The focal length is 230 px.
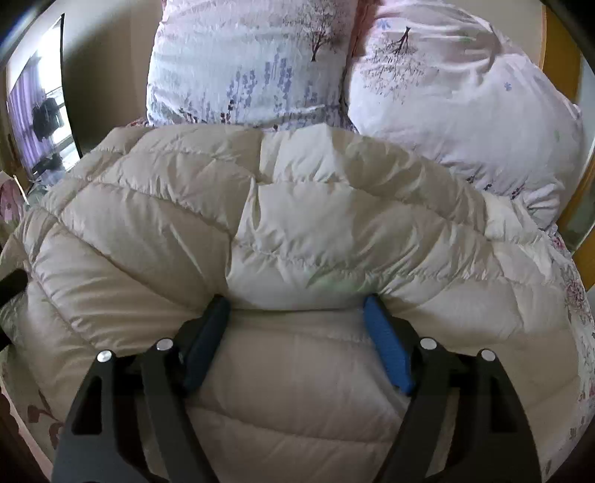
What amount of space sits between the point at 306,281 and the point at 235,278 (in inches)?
1.34

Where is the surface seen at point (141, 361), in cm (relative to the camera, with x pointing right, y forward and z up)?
(-5.9, 6.3, -4.5)

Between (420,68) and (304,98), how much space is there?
0.181 metres

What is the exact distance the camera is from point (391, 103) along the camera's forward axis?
0.825 feet

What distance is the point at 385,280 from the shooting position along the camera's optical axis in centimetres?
10.5

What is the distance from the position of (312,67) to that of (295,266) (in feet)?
0.997

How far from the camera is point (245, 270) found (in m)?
0.105

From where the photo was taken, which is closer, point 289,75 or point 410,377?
point 410,377

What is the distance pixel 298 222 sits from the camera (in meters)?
0.104

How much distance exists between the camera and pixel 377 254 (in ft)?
0.337

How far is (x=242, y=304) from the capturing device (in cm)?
10.7

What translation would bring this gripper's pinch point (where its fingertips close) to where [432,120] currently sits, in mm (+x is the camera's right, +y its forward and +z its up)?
(186, 110, 204)

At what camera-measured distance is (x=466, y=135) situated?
0.752 feet

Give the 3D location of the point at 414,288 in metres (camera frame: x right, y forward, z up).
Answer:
(0.061, 0.105, -0.024)

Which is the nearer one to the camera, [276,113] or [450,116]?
[450,116]

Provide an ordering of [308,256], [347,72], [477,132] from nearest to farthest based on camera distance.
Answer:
[308,256]
[477,132]
[347,72]

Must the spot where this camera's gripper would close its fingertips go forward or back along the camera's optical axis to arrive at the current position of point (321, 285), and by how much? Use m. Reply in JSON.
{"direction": "back", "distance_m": 0.027}

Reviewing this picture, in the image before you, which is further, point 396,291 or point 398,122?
point 398,122

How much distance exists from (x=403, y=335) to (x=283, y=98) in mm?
332

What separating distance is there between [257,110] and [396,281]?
318 mm

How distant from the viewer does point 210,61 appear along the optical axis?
25.9 centimetres

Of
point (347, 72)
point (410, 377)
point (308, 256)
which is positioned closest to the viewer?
point (410, 377)

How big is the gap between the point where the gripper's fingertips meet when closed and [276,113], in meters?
0.291

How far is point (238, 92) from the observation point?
289 millimetres

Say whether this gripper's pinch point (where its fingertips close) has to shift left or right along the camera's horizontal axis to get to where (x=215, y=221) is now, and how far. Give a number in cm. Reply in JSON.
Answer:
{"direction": "left", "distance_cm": 4.3}

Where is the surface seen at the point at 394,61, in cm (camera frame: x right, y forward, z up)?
(13.9, 22.3, 25.8)

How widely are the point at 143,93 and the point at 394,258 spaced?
2.415 ft
